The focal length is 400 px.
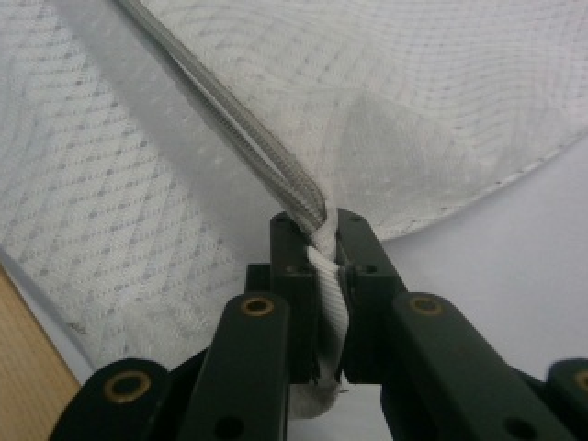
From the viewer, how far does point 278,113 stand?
0.490 ft

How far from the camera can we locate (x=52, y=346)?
111 mm

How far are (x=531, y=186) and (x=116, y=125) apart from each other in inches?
6.31

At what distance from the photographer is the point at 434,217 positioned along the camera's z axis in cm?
14.2

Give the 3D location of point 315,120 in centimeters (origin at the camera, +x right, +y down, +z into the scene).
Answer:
(0.8, -3.8, 15.2)

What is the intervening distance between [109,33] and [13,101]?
43mm

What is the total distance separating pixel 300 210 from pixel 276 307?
1.24 inches

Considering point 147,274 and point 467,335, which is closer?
point 467,335

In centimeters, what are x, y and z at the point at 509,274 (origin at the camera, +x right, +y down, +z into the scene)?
(7.8, 2.0, 14.6)

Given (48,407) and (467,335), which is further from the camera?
(48,407)

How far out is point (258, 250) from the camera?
12.7cm

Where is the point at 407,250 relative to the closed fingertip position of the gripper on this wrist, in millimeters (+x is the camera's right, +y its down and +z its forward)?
(33, 4, 24)

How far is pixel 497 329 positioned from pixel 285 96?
114 millimetres

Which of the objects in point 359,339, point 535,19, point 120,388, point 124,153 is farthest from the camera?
point 535,19

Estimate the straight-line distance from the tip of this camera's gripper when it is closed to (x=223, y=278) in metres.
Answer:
0.03

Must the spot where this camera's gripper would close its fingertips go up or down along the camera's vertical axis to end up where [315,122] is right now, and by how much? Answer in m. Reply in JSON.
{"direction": "up", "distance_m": 0.044}

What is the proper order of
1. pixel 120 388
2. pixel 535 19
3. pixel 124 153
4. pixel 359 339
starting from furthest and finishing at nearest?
pixel 535 19 > pixel 124 153 > pixel 359 339 > pixel 120 388

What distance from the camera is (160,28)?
0.14 metres

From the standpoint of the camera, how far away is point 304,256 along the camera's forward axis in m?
0.09

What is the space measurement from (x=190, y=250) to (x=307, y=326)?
59mm

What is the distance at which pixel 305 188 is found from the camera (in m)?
0.10

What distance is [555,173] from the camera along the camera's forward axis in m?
0.17

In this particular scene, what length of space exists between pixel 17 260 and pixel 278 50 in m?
0.12

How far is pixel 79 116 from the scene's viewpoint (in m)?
0.14

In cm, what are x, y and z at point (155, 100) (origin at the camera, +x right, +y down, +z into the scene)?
(-5.0, -4.3, 14.1)

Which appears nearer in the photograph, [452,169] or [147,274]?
[147,274]

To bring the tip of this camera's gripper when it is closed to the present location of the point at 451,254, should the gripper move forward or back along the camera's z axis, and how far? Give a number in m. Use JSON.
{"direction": "forward", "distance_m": 0.034}
